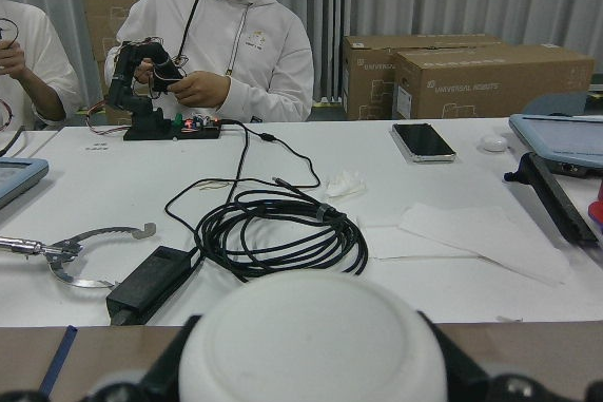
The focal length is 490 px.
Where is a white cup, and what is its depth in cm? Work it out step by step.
Pixel: (312, 339)
Edge pixels: (189, 339), (435, 339)
Span in pixels = 435 - 189 = 246 px
Actual span ≈ 5.9 cm
Depth = focal length * actual span / span in pixels = 490 * 5.9 / 246 = 11.8 cm
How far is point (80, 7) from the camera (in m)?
3.090
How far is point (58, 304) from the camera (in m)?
0.570
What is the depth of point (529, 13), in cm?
313.6
